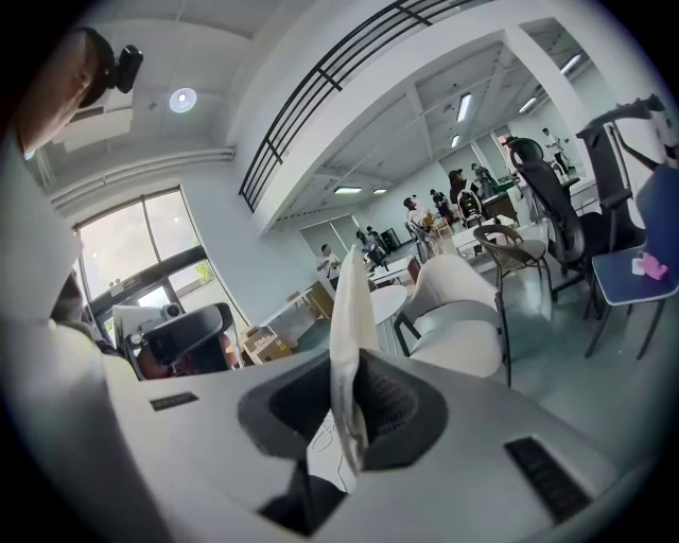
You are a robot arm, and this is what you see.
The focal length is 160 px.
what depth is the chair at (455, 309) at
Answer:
76 centimeters
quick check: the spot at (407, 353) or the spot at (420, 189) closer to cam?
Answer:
the spot at (407, 353)
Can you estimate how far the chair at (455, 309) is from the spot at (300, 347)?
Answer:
266 centimeters
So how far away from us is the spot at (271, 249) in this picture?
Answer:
339 centimeters
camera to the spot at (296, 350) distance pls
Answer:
263 centimeters
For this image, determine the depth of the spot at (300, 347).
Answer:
268 centimeters
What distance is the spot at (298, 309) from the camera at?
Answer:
320 centimeters
